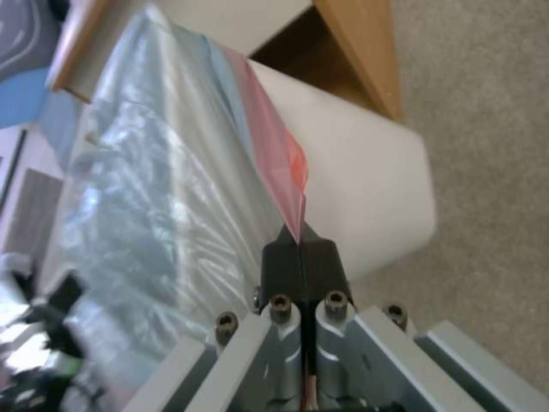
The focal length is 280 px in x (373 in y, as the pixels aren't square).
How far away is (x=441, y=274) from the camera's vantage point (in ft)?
1.378

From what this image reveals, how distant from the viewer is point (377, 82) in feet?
1.374

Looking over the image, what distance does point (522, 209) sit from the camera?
0.376m

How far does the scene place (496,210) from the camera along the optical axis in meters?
0.397

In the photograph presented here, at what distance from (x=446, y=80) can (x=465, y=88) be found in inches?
1.35

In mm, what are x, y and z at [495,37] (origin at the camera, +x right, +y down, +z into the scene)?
(363, -210, 455)

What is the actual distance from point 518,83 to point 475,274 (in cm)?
23.1

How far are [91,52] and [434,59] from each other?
22.11 inches

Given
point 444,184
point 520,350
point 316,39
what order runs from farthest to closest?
point 316,39 > point 444,184 > point 520,350

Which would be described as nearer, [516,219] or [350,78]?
[516,219]

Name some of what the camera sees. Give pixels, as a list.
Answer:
- cream-white trash can (366, 189)

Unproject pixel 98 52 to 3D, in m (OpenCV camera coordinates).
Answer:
(-0.241, -0.157, 0.375)

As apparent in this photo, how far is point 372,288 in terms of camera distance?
19.17 inches

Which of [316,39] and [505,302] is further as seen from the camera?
[316,39]

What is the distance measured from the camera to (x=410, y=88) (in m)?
0.527

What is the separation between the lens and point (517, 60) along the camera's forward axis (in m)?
0.427

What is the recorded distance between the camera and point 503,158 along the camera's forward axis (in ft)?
1.338

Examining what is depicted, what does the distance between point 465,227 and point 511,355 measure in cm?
13.7
